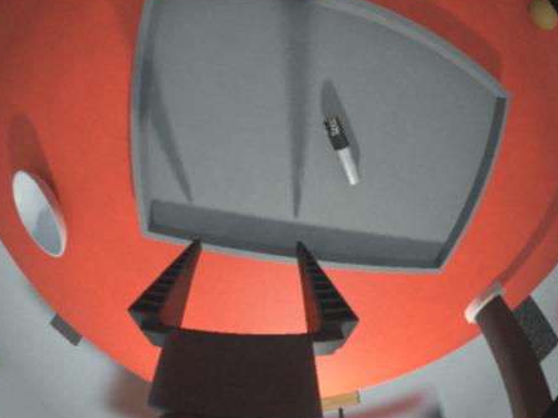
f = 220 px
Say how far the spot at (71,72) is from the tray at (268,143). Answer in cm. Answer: About 18.8 centimeters.
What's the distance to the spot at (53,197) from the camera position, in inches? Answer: About 5.3 inches.
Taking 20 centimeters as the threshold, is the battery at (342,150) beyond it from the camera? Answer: No.
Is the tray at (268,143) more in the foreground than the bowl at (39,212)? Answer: Yes.
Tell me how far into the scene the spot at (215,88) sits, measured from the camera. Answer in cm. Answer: About 11.5 centimeters.
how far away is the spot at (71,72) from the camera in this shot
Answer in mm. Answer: About 95 millimeters.
